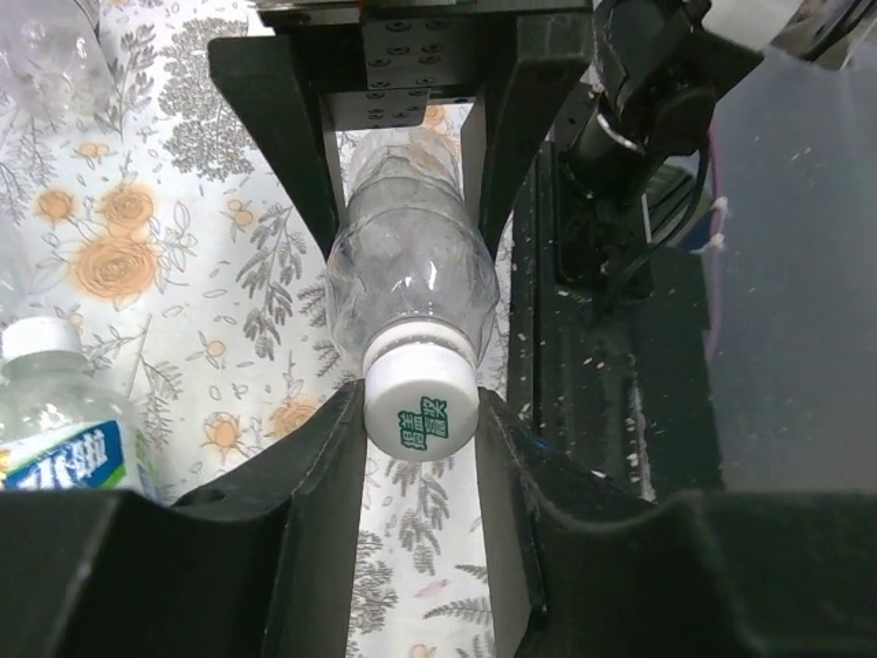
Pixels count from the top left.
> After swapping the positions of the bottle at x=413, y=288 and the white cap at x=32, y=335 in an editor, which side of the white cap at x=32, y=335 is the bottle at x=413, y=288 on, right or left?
left
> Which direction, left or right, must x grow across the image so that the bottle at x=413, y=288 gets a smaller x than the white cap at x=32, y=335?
left
